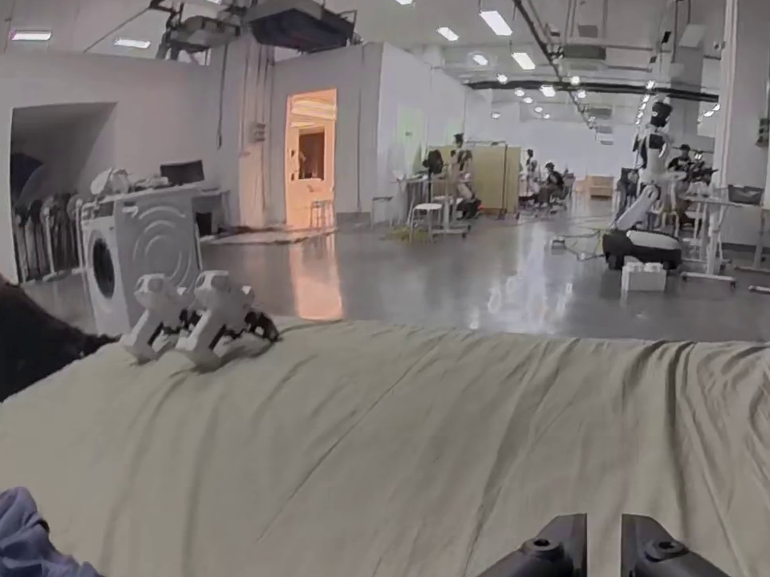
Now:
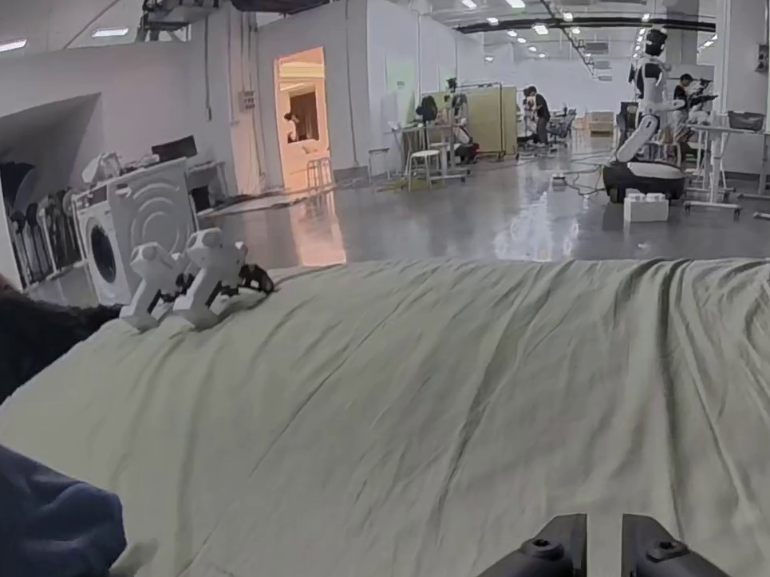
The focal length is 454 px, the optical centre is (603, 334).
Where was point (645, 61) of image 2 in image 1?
[649, 132]
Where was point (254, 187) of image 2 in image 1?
[256, 220]
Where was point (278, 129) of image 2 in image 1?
[285, 165]
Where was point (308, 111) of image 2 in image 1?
[316, 150]
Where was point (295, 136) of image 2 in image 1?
[301, 173]
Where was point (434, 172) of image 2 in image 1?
[435, 225]
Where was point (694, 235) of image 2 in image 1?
[691, 306]
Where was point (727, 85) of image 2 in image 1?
[727, 158]
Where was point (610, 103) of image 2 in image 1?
[611, 168]
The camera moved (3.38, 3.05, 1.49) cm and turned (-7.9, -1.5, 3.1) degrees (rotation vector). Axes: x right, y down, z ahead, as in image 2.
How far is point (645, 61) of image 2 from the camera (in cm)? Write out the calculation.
Match in image 1: (649, 132)
Lens distortion: too large to triangulate
Estimated depth: about 336.0 cm
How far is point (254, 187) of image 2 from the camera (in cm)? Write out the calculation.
Match in image 1: (256, 220)
Lens distortion: too large to triangulate
Estimated depth: about 562.8 cm
